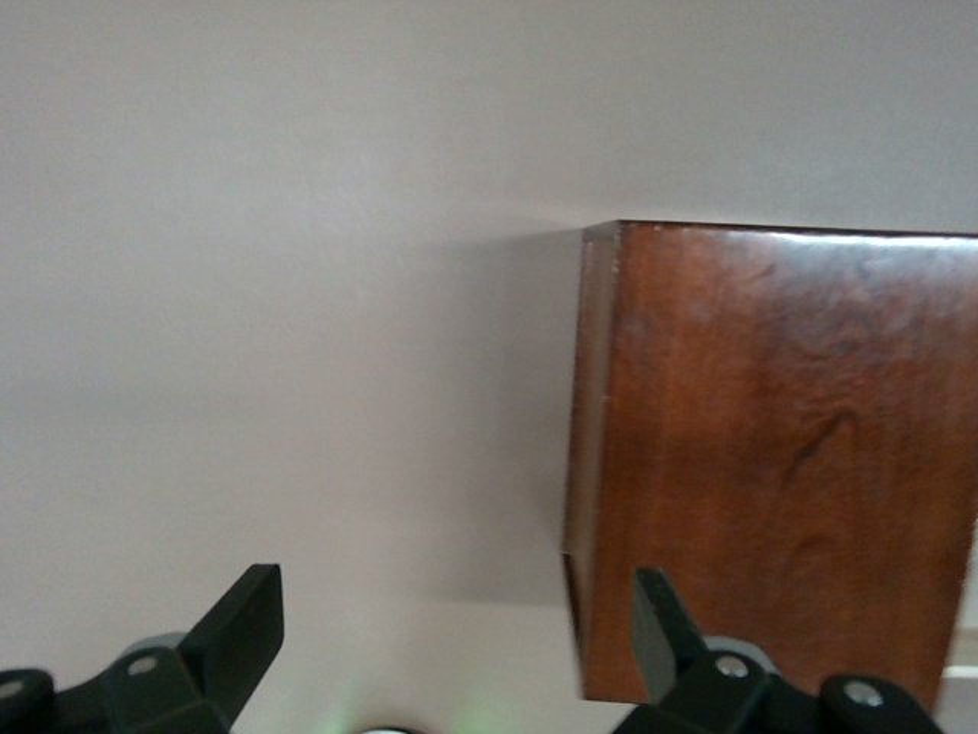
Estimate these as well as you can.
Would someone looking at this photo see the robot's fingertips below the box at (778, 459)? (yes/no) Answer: Yes.
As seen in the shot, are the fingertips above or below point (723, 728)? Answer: In the shot, the fingertips are above point (723, 728).
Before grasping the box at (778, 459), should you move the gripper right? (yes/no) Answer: yes
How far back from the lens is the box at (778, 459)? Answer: That's 0.391 m.
